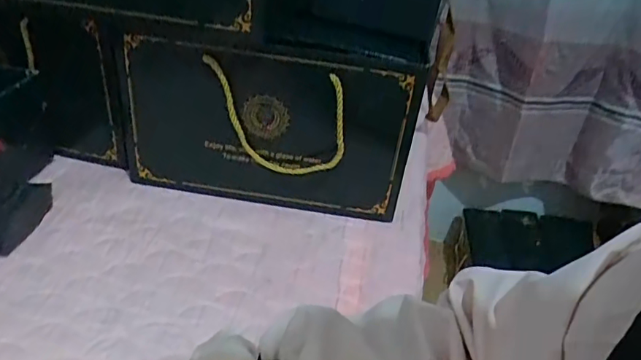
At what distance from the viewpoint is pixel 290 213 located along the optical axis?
519mm

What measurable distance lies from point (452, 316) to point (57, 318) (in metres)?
0.282

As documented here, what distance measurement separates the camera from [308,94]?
0.445 m

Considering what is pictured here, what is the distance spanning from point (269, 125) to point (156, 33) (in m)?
0.123

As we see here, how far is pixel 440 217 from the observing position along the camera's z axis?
1.600 m

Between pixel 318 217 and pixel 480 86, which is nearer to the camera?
pixel 318 217

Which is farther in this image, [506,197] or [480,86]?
[506,197]

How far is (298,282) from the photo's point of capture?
17.46 inches

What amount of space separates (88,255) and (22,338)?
0.088 meters

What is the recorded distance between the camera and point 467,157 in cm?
138.5

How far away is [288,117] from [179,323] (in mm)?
197

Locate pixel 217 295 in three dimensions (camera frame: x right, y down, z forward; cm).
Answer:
(-8.2, 9.3, 41.9)

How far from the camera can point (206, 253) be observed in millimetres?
457

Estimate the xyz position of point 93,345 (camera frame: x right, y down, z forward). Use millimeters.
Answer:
(-159, 117, 367)

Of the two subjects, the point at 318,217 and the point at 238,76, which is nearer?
the point at 238,76

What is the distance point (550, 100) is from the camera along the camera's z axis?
1293 mm

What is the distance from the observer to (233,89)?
1.492ft

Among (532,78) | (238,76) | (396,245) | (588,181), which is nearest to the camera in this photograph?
(238,76)

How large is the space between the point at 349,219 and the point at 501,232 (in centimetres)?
117.0

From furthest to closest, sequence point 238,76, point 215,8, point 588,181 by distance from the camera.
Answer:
1. point 588,181
2. point 238,76
3. point 215,8

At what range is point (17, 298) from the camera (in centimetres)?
39.7

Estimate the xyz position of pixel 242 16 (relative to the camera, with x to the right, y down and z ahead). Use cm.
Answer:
(-5.9, -12.4, 39.5)

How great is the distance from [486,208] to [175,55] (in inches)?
49.55
